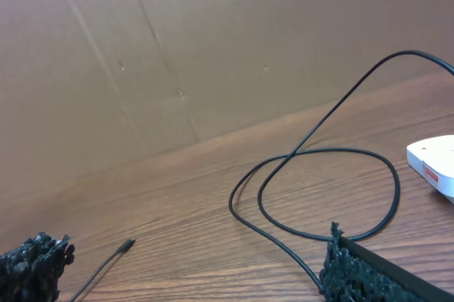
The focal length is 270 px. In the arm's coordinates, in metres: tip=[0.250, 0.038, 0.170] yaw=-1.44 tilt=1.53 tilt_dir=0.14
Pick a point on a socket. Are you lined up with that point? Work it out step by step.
Socket: pixel (443, 164)
Going straight down, the gripper lands: below the picture
Offset right in the picture: about 0.197 m
Offset up in the picture: about 0.158 m
Picture right, in the arm's axes = (cos(yaw), sin(yaw)) = (cos(-1.44), sin(-1.44)) = (0.130, -0.991)
Picture up, in the arm's axes = (-sin(yaw), cos(yaw)) = (0.991, 0.130)
Move = offset right * picture right + offset up * picture up = 0.197 * (0.130, -0.991) + 0.158 * (0.991, 0.130) = (0.182, -0.175) m
New position = tip + move = (0.250, 0.038) + (0.182, -0.175) = (0.432, -0.137) m
Length of the move = sqrt(0.182^2 + (-0.175)^2) = 0.252 m
Lined up (within 0.02 m)? 0.252 >= 0.02, so no
